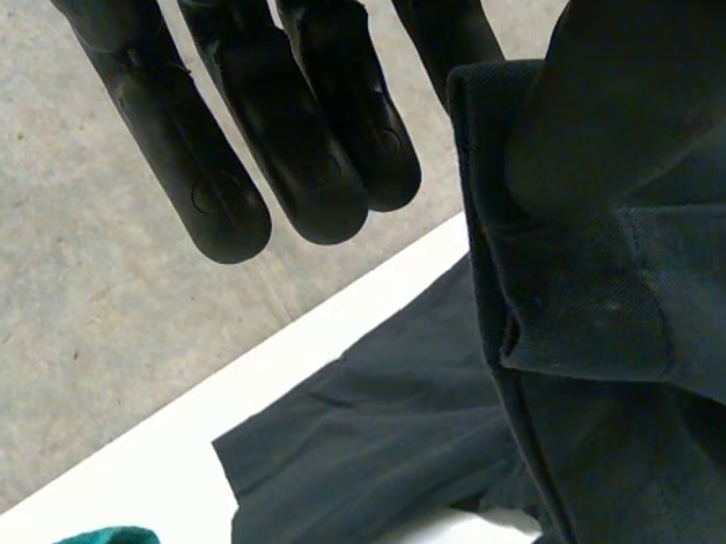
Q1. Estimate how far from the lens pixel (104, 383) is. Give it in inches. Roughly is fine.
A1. 28 inches

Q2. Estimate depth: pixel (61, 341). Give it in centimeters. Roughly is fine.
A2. 68 centimeters

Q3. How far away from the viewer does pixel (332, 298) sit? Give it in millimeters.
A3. 786 millimeters

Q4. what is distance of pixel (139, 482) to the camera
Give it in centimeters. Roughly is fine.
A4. 57 centimeters

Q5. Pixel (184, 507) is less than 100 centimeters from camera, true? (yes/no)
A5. Yes

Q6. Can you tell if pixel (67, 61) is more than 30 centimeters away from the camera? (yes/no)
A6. Yes

